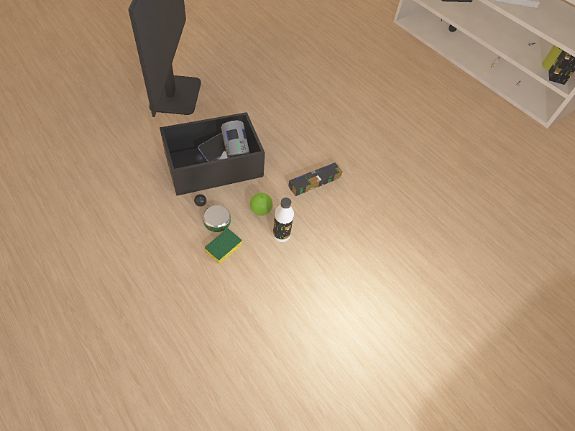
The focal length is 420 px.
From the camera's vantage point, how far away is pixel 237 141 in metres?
1.343

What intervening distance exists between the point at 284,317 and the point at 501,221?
828 millimetres

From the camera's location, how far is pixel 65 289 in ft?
3.816

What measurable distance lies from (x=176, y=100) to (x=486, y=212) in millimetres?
1210

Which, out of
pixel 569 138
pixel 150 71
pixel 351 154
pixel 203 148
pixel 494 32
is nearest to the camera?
pixel 150 71

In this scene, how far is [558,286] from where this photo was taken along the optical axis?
51.59 inches

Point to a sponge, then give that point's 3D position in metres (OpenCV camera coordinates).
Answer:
[223, 246], at (-0.191, 0.091, 1.252)

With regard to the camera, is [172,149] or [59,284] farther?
[172,149]

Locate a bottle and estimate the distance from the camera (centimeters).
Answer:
(283, 220), 121.9 centimeters

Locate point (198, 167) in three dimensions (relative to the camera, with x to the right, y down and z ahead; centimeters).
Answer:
(-27.8, -15.1, 130.7)

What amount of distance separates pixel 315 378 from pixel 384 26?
173.7 cm

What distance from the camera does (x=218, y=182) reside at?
1401 millimetres

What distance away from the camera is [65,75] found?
1.671 metres

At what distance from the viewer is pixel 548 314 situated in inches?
49.27

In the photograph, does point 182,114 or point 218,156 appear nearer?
point 218,156

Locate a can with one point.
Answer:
(216, 218)

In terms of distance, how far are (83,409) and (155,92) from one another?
0.931m

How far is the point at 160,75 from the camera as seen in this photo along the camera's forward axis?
1402mm

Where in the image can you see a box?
[315,179]

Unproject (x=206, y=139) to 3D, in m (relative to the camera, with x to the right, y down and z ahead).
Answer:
(-0.286, -0.268, 1.490)

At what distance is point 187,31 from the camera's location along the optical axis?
191.9 cm
